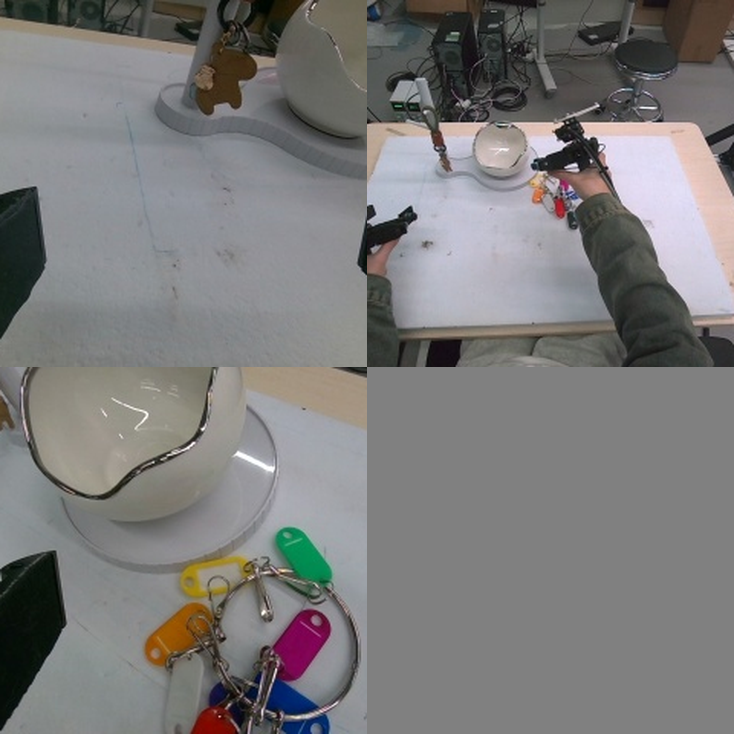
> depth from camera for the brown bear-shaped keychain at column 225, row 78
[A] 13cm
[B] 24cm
B
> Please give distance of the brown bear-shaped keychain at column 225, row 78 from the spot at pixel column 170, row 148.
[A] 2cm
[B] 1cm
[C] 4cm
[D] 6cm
D
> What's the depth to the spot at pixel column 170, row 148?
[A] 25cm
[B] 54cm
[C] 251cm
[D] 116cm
A
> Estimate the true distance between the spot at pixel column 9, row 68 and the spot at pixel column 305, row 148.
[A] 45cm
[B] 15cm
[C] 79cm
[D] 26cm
D
